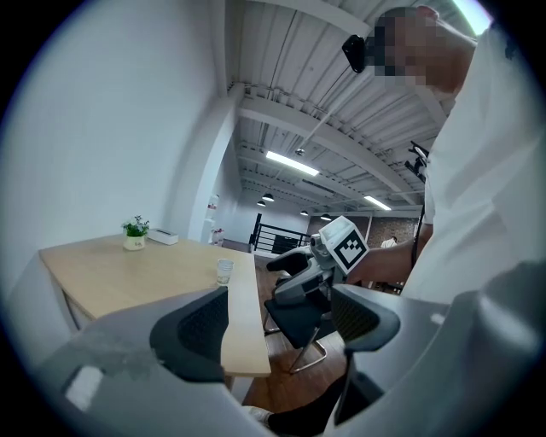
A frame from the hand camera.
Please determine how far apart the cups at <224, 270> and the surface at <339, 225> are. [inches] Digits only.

19.6

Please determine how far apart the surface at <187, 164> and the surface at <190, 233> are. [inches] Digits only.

31.3

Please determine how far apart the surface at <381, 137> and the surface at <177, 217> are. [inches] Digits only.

130.8

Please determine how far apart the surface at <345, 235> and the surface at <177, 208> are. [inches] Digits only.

63.5

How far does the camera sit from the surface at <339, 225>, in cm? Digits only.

22.3

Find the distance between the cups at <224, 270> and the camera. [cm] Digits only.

52.2

